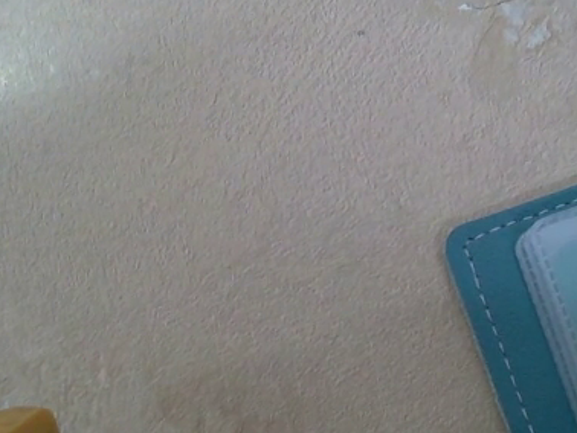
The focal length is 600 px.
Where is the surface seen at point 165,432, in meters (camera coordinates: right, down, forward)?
(-0.024, 0.042, 0.118)

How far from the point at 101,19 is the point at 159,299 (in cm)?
6.2

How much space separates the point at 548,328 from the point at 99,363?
0.284 ft

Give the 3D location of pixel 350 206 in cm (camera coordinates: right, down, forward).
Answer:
(1.2, -0.2, 11.4)

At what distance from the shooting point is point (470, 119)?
4.35 inches

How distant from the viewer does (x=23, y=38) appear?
0.136 m

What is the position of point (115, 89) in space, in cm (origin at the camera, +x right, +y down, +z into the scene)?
(-3.6, -2.7, 12.9)

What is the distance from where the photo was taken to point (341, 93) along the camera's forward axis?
11.7cm

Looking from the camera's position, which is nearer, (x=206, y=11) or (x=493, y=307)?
(x=493, y=307)

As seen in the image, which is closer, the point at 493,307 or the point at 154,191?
the point at 493,307

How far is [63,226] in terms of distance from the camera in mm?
129

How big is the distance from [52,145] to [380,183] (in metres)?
0.071

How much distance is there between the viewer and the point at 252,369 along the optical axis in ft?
0.379

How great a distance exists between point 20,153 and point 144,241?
3.5 centimetres

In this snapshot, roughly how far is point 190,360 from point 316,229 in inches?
1.41

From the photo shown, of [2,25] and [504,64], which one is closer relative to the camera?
[504,64]

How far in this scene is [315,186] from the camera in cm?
11.6

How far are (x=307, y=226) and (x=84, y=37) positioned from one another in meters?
0.065

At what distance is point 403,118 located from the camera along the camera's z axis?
0.114 m

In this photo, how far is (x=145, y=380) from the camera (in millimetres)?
121

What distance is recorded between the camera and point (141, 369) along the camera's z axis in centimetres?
12.1
